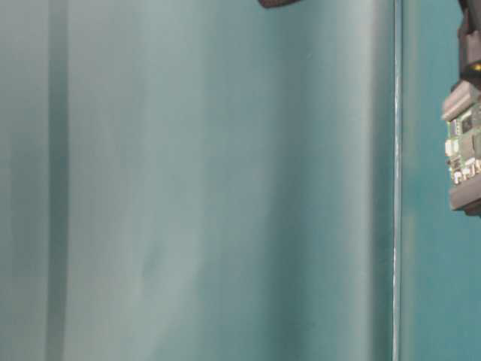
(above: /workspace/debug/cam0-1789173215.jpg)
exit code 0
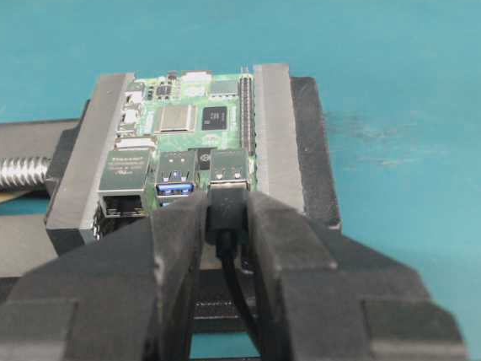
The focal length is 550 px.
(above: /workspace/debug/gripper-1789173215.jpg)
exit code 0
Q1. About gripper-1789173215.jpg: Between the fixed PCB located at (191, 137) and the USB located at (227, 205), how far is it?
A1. Just about 72 mm.

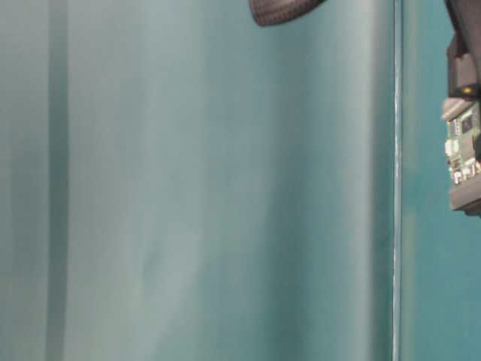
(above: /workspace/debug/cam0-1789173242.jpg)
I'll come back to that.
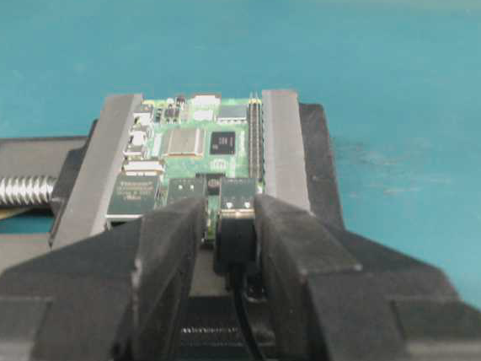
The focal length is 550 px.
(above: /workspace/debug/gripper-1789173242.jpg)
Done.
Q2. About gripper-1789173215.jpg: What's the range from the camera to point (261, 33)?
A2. 418 mm from the camera.

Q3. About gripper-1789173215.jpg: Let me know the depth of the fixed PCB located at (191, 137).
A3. The camera is 229 mm from the fixed PCB located at (191, 137).

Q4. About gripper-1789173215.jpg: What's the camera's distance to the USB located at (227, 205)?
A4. Around 164 mm.

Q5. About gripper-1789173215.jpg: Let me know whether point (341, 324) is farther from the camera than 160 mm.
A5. no

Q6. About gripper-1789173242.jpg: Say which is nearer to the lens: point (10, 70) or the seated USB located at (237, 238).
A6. The seated USB located at (237, 238), it seems.

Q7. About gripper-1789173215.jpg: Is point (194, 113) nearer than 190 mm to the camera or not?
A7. no

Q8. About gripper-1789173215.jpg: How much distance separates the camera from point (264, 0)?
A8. 463 mm or so.

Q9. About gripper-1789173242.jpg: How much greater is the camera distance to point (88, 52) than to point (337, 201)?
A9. Looks like 228 mm.

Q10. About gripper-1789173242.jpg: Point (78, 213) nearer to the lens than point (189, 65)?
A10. yes

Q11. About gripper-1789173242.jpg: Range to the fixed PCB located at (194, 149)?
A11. It's 232 mm away.

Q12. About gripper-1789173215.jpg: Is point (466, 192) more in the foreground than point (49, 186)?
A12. no

